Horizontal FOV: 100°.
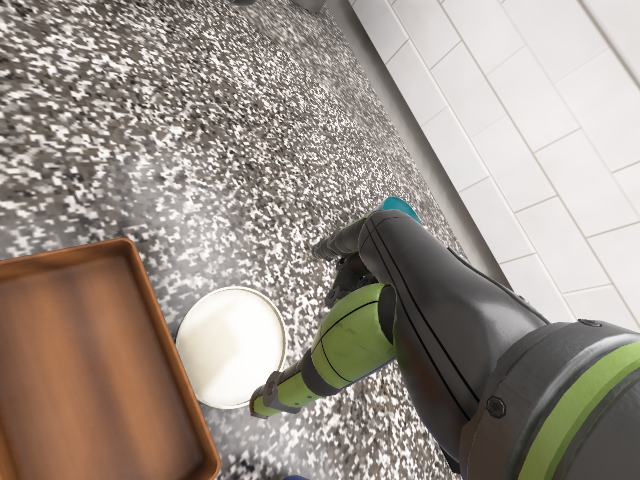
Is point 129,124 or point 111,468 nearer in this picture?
point 111,468

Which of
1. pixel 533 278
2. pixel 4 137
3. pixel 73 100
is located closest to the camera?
pixel 4 137

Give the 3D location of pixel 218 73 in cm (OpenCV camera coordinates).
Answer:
(-14.4, -23.7, 38.0)

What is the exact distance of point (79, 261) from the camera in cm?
19.8

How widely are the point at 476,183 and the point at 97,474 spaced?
0.83 m

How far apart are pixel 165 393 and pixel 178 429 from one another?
0.03m

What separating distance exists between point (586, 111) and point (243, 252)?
733 mm

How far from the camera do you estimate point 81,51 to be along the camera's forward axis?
10.68 inches

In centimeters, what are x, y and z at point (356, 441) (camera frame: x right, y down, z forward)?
(3.9, 21.7, 28.8)

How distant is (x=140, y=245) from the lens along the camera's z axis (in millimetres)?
235

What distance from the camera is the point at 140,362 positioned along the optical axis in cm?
20.1

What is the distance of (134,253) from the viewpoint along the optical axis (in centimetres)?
20.0

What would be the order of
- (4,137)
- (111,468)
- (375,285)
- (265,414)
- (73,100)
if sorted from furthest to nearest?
(73,100)
(4,137)
(111,468)
(265,414)
(375,285)

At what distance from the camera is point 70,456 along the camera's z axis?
0.538 ft

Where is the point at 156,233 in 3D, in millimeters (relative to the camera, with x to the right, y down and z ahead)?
(-151, -6, 247)

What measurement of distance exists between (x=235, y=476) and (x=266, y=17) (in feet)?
2.29

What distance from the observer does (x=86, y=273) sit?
0.20m

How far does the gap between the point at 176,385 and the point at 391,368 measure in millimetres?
266

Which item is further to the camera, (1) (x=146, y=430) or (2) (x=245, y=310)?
(2) (x=245, y=310)

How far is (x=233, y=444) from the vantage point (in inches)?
8.66

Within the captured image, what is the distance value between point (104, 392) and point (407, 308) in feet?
0.72

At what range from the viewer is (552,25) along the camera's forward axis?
551 millimetres

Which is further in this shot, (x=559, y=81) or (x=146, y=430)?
(x=559, y=81)
